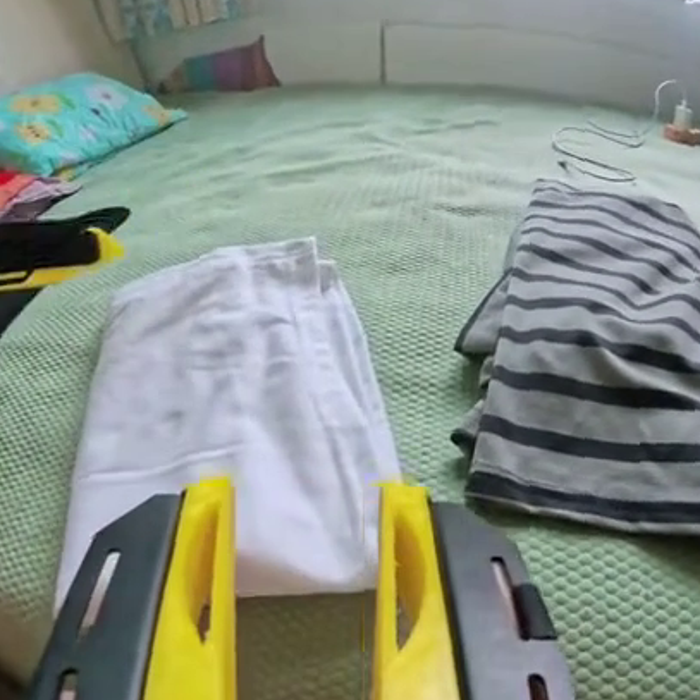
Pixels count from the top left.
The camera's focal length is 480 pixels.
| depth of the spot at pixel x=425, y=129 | 0.806 m |
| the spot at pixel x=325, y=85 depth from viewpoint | 1.278 m |
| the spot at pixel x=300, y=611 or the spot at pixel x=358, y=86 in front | The spot at pixel x=300, y=611 |
